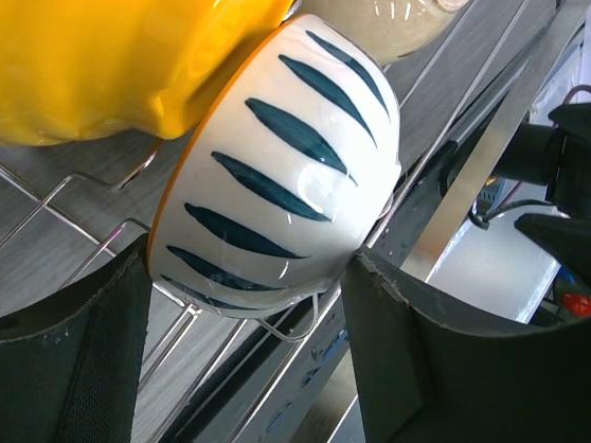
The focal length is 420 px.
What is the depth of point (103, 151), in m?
0.189
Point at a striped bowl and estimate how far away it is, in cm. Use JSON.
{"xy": [282, 147], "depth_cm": 9.9}
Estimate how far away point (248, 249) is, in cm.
10.3
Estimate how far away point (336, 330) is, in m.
0.359
